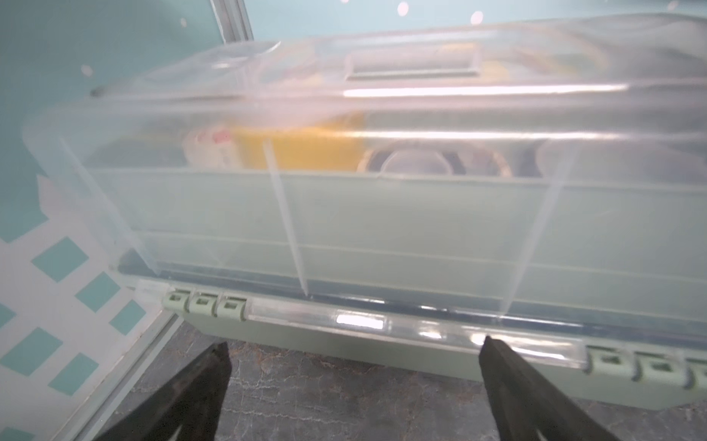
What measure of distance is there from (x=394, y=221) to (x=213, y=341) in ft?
0.79

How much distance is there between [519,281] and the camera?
0.12m

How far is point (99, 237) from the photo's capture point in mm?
270

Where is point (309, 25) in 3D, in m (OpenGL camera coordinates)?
(-0.065, 0.274, -0.375)

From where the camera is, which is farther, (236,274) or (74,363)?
(74,363)

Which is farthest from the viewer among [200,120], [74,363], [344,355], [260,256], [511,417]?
[74,363]

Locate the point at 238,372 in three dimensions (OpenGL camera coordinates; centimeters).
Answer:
(-10.5, -13.1, -23.8)

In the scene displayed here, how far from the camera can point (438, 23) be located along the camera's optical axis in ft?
1.11

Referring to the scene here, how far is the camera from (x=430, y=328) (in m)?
0.13

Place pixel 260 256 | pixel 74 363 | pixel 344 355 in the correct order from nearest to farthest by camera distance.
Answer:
pixel 260 256
pixel 344 355
pixel 74 363

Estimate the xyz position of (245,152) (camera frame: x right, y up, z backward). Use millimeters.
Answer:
(-47, 28, -110)

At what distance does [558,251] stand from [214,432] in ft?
0.48

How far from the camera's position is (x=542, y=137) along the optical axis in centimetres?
8.4

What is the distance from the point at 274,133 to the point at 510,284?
4.92 inches

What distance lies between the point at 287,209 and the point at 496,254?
97 millimetres

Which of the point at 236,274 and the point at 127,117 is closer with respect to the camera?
the point at 127,117

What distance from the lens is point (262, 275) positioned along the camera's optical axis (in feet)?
0.52

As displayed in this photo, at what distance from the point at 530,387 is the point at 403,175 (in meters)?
0.07

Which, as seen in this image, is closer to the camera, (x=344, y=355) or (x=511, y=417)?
(x=511, y=417)

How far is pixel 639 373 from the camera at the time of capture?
0.360ft

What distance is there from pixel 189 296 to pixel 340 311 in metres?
0.09

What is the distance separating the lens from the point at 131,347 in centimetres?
30.6

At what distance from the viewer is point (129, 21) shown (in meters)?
0.27
